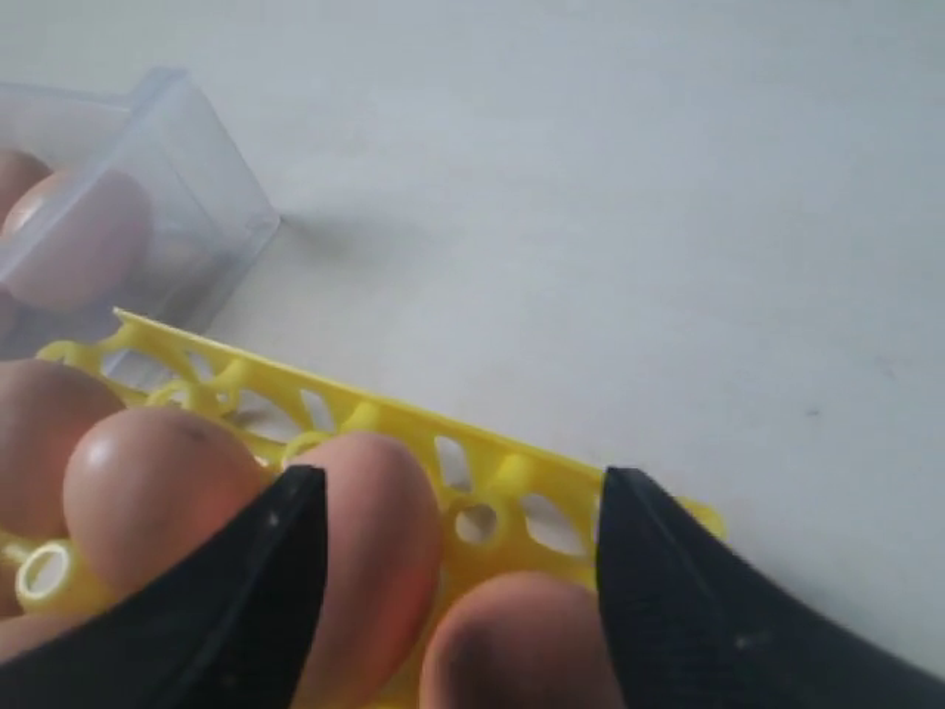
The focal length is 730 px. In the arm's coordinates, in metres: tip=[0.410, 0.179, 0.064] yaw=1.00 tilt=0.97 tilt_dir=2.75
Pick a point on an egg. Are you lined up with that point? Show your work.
Egg: pixel (517, 641)
Where the gripper would land if lowered straight down: (499, 565)
Gap right in the image ~ 0.005 m
Gap up in the image ~ -0.015 m
Image right, in the arm's axes = (cos(yaw), sin(yaw)) = (cos(1.00), sin(1.00)) = (0.540, 0.841)
Image up, in the arm's axes = (-sin(yaw), cos(yaw)) = (-0.841, 0.540)
Move = gap right * image right + gap up * image up = 0.005 * (0.540, 0.841) + (-0.015) * (-0.841, 0.540) = (0.015, -0.004) m
Target = tip + move = (0.410, 0.179) + (0.015, -0.004) = (0.425, 0.175) m
Length of the move = sqrt(0.015**2 + (-0.004)**2) = 0.016 m
Lined up (within 0.02 m)? 0.016 < 0.02, so yes
